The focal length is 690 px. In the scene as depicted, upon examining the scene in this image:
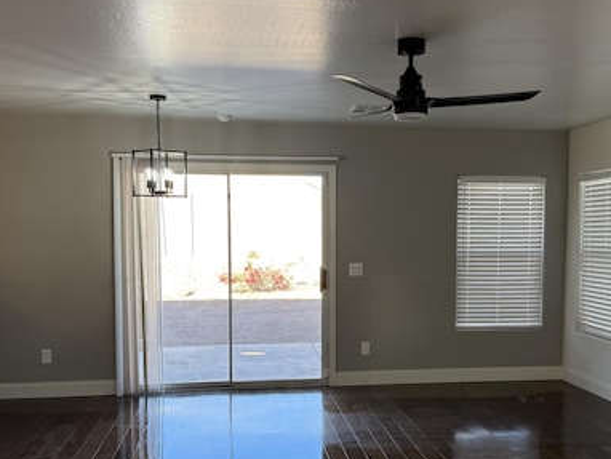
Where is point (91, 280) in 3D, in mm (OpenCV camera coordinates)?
(-1845, 451, 6114)

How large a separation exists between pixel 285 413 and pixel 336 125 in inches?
103

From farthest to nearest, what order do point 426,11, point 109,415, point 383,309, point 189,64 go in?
point 383,309 → point 109,415 → point 189,64 → point 426,11

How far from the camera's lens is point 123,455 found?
14.7 ft

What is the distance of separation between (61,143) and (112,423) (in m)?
2.43

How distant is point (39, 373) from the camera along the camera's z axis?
6.08m

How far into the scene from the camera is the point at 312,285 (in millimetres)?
6578

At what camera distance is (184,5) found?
3.06 meters

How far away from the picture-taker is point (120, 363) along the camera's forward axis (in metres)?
6.09

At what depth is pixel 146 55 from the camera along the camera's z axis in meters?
3.91

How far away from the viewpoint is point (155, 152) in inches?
239

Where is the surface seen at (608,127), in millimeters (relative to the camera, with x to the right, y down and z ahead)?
(2588, -871, 5895)

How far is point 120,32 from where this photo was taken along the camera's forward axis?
11.5 ft

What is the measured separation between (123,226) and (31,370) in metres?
1.48

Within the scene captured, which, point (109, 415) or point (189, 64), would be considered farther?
point (109, 415)

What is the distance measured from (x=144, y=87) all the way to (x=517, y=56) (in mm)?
2417

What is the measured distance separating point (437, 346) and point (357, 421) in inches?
64.0

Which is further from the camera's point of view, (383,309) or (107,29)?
(383,309)

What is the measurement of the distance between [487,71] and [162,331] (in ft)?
11.8

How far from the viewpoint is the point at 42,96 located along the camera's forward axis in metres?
5.19

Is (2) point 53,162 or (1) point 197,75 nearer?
(1) point 197,75

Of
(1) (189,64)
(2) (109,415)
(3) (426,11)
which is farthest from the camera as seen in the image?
(2) (109,415)

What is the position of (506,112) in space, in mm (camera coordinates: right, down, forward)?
(1618, -935, 5610)
